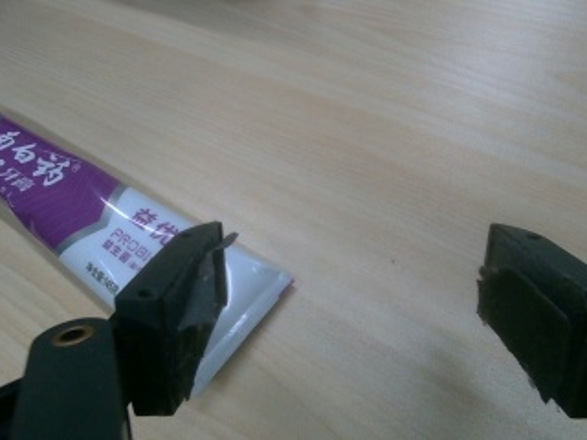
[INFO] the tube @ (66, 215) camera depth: 14.6 cm
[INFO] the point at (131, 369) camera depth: 6.7 cm
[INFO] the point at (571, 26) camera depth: 19.9 cm
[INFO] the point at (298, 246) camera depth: 15.1 cm
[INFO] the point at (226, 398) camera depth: 12.6 cm
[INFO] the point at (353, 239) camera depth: 15.0 cm
